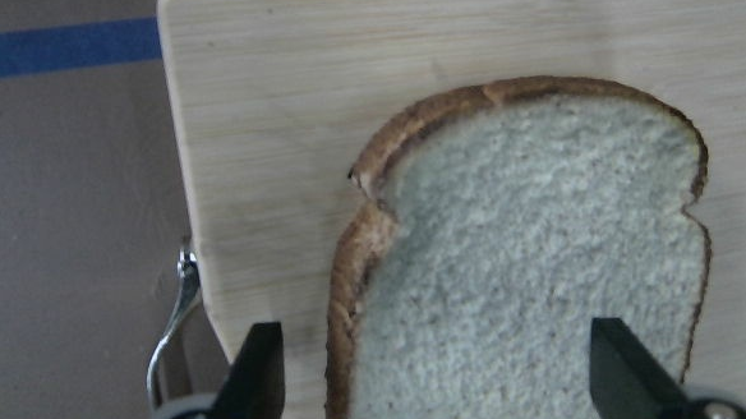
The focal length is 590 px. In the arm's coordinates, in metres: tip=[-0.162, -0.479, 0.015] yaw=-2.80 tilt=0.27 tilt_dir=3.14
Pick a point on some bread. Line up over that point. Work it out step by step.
Bread: at (521, 216)
Where the gripper would land: (433, 340)
Offset right in the picture: about 0.021 m
Offset up in the picture: about 0.036 m
Picture right, in the arm's axes = (cos(yaw), sin(yaw)) = (cos(-2.80), sin(-2.80)) = (-0.942, -0.335)
Picture up, in the arm's axes = (-sin(yaw), cos(yaw)) = (0.335, -0.942)
Move = offset right * picture right + offset up * picture up = 0.021 * (-0.942, -0.335) + 0.036 * (0.335, -0.942) = (-0.008, -0.041) m
Goal = tip + move = (-0.162, -0.479) + (-0.008, -0.041) = (-0.170, -0.520) m
Length of the move = sqrt((-0.008)^2 + (-0.041)^2) = 0.042 m
Lined up before moving (within 0.02 m)? 0.042 >= 0.02, so no
